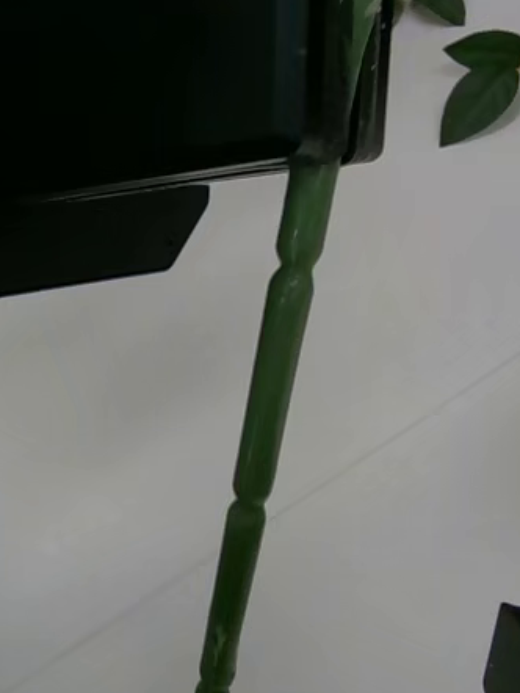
camera-to-pixel [127, 591] distance (centimeters) = 39.5
point-to-point distance pixel [127, 591]–pixel [444, 209] (centimeters) = 33.6
pixel [271, 690] ↔ pixel [451, 25] distance (centimeters) = 52.2
depth to pixel [444, 209] (centimeters) = 44.3
pixel [451, 25] camera distance (centimeters) = 52.8
camera depth of pixel [47, 607] (centimeters) = 41.1
depth of pixel [411, 389] (centimeters) = 39.0
pixel [80, 676] distance from lens (centimeters) = 38.0
